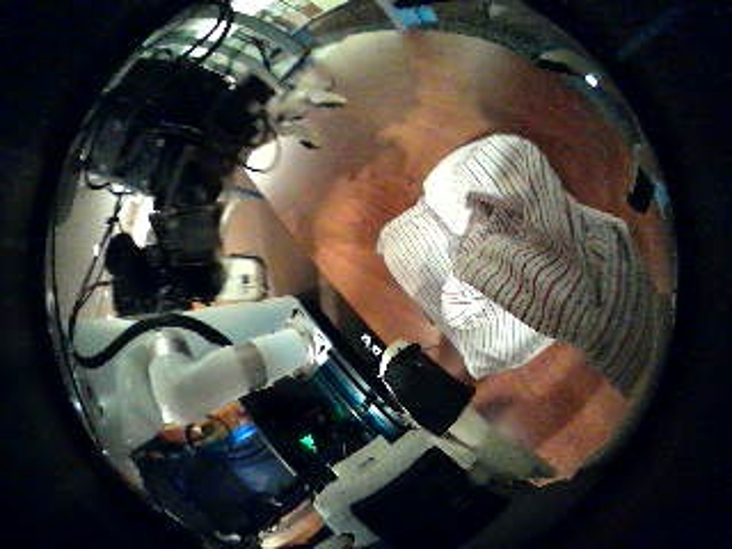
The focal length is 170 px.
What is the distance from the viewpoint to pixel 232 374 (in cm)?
20.9

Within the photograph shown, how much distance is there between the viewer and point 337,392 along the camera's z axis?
0.34 meters

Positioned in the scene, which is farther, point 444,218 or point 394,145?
point 394,145

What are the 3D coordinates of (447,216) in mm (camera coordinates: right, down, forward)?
(88, -54, 156)

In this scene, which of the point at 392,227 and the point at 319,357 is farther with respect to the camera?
the point at 319,357

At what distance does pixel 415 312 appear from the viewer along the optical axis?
0.20 m

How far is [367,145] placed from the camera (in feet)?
0.76

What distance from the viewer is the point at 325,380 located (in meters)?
0.35

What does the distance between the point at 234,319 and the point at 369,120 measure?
1.05 m

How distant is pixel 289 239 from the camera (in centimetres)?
145.9

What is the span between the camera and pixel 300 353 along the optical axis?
1.089 ft

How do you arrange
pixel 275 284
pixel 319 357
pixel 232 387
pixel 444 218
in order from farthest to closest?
pixel 275 284
pixel 319 357
pixel 232 387
pixel 444 218

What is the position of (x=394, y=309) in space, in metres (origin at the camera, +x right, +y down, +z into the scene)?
(0.045, 0.051, 0.215)

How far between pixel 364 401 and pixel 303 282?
1.17 m

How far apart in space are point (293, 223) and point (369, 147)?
0.629 ft

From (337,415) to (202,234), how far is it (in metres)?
0.45

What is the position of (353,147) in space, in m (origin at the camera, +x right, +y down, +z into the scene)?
(-0.009, -0.199, 0.243)

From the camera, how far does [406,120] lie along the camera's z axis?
196mm

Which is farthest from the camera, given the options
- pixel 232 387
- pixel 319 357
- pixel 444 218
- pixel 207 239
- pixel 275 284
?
pixel 275 284

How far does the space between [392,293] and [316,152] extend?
292 millimetres

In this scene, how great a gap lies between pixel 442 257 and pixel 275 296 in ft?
5.60

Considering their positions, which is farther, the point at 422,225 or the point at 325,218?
the point at 325,218

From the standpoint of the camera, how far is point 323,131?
0.910 feet
